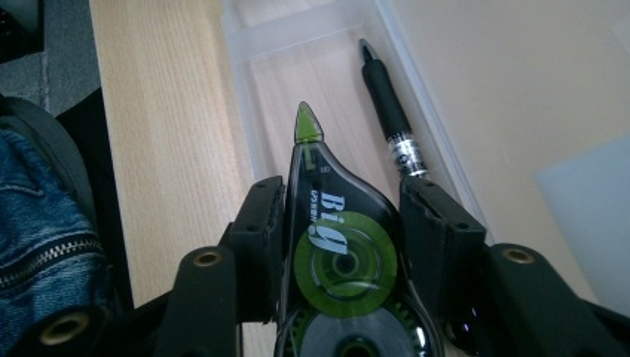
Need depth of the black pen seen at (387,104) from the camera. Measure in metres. Approximately 0.14 metres.
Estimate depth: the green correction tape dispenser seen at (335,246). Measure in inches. Approximately 3 inches.
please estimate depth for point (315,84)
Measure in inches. Approximately 6 inches.
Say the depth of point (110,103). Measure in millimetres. Approximately 171 millimetres.
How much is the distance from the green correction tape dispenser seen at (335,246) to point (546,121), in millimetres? Approximately 120 millimetres.
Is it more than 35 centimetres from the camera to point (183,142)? No.
